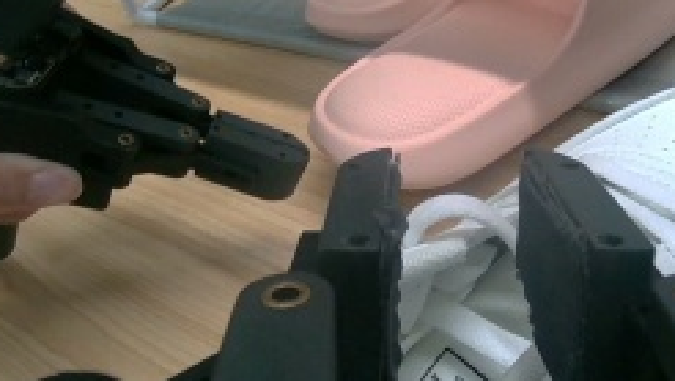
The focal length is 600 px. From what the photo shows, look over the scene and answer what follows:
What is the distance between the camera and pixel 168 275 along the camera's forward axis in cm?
29.3

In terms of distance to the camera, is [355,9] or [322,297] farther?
[355,9]

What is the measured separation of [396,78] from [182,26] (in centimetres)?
23.3

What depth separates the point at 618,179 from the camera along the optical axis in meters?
0.161

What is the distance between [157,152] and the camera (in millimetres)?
223

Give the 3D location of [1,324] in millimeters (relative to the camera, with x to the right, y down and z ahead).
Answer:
(-157, 63, 304)

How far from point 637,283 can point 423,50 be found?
0.236m

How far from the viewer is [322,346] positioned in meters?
0.063

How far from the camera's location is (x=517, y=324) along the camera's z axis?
15.3 centimetres

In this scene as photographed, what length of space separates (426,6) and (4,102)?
232 mm

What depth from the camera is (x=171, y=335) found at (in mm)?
268

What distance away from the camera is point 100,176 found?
0.710 ft

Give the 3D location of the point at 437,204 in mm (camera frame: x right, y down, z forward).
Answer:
(24, 3, 141)

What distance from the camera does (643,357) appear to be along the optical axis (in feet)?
0.234

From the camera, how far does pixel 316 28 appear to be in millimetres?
371

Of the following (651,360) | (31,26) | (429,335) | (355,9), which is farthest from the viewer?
(355,9)

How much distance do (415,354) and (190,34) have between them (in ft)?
1.156

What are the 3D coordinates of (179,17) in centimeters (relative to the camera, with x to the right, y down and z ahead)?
(-11.7, -13.1, 45.9)

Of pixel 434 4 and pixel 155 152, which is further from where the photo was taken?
pixel 434 4

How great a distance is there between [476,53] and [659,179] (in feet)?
0.463

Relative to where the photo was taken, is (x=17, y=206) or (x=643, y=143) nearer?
(x=643, y=143)

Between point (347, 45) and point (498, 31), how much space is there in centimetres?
10.8

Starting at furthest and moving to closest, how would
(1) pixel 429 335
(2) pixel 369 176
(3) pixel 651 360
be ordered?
(1) pixel 429 335 → (2) pixel 369 176 → (3) pixel 651 360
